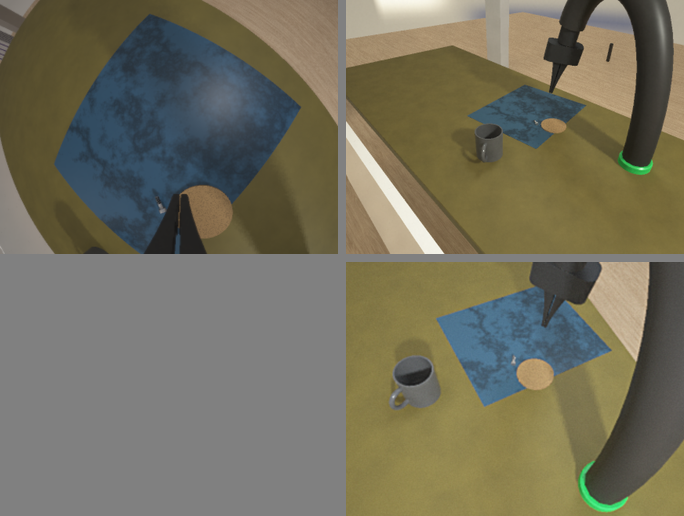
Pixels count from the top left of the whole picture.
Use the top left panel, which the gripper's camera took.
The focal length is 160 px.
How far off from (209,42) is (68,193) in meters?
0.382

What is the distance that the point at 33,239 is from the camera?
326 mm

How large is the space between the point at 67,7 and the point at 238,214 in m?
0.667

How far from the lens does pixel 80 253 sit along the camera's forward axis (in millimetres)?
268

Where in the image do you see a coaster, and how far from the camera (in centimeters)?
(209, 209), 20.4 centimeters

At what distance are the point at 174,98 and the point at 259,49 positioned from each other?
154mm

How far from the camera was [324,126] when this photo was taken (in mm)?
171

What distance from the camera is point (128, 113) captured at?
0.818 feet

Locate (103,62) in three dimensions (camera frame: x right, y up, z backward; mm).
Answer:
(-124, 121, -274)

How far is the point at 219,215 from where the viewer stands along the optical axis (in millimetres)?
199

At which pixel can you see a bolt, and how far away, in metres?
(160, 206), 0.217 metres

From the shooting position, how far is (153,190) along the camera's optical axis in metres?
0.230

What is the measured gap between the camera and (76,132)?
277 mm

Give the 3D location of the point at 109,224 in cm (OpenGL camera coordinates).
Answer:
(-11.3, -17.2, -24.7)

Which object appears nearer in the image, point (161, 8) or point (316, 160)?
point (316, 160)

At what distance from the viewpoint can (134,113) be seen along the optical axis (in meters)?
0.247

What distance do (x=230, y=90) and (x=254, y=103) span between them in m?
0.039
